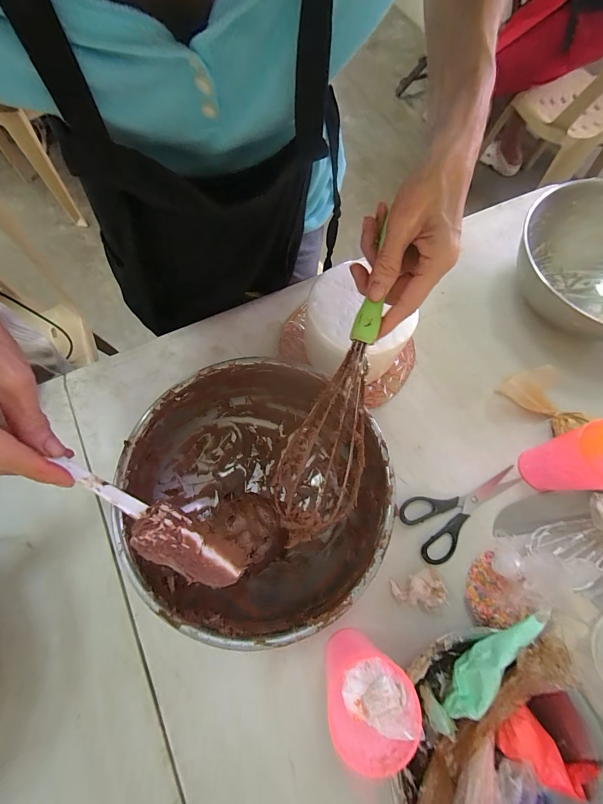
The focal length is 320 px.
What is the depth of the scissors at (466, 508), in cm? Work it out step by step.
Edges: (398, 517), (520, 478)
Physical size parallel to the image plane ≈ 15.3 cm
Size in pixels = √((520 - 398)² + (517 - 478)²) = 128 px
Distance from the camera = focal length × physical size / size in pixels = 320 × 15.3 / 128 = 38.2 cm
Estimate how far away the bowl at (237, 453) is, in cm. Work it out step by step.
Edges: (252, 357), (252, 650)
Physical size parallel to the image plane ≈ 30.9 cm
Size in pixels = 650 - 357 = 293 px
Distance from the camera = focal length × physical size / size in pixels = 320 × 30.9 / 293 = 33.7 cm
